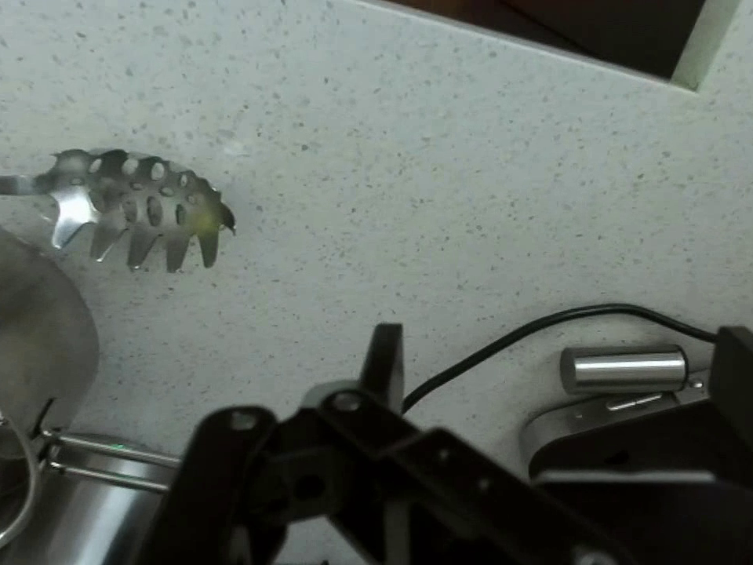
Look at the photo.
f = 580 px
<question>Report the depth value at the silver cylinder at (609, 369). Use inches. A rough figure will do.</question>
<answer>15 inches</answer>
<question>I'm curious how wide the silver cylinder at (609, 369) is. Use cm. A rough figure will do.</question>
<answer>3 centimeters</answer>
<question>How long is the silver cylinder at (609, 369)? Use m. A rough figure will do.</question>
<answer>0.09 meters</answer>
